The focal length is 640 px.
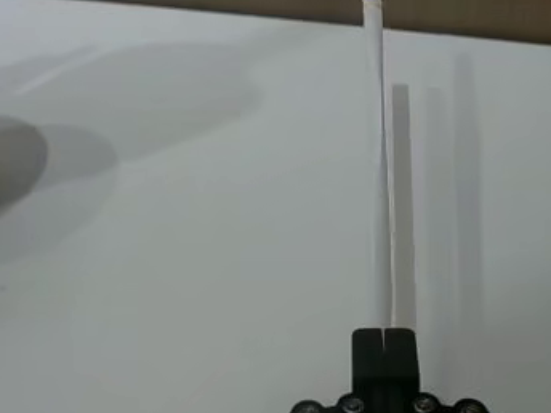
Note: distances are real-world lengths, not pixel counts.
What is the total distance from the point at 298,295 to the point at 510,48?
0.670ft

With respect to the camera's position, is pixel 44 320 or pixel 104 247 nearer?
pixel 44 320

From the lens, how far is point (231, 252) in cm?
24.7

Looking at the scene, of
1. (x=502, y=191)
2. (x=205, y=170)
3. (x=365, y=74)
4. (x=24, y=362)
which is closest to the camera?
(x=24, y=362)

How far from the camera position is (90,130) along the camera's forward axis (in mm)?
319

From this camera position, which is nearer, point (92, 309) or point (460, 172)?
point (92, 309)

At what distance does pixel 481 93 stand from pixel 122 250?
0.188 m

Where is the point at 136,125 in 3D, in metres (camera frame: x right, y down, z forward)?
(-0.067, -0.040, 0.319)

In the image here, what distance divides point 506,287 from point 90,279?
0.153 meters

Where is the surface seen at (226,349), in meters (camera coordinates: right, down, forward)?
(-0.016, 0.048, 0.213)

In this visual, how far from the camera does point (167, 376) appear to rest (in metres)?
0.208

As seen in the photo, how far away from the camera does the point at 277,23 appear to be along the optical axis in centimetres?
38.8

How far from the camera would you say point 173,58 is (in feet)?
1.200

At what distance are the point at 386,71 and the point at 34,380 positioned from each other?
224 mm

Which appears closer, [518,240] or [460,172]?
[518,240]

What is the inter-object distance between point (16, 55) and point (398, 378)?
1.069 feet

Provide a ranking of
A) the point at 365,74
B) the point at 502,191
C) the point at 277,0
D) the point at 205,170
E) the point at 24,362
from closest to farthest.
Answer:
the point at 24,362 < the point at 502,191 < the point at 205,170 < the point at 365,74 < the point at 277,0

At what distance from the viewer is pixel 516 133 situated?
28.3cm

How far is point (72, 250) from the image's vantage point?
0.257m

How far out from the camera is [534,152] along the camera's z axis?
0.893ft

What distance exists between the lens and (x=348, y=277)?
0.757 feet

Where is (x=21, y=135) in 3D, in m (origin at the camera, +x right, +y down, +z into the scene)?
(-0.123, -0.035, 0.322)

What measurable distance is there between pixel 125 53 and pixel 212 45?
5.0cm
